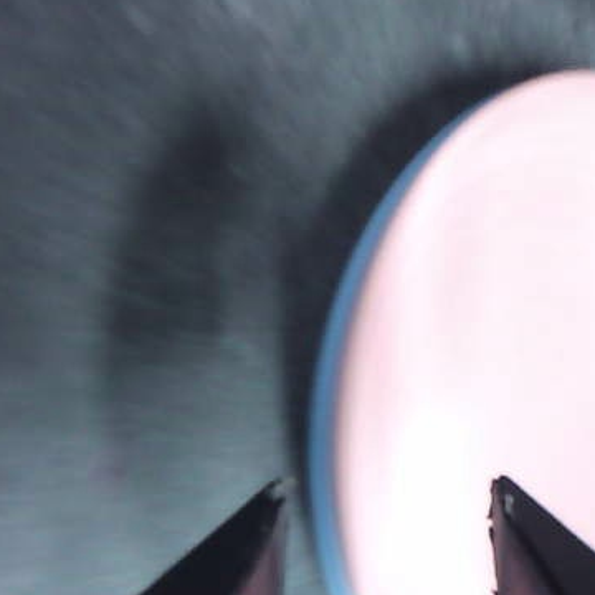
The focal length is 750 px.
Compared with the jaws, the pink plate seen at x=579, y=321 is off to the right.
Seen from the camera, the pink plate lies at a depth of 9.3 in.
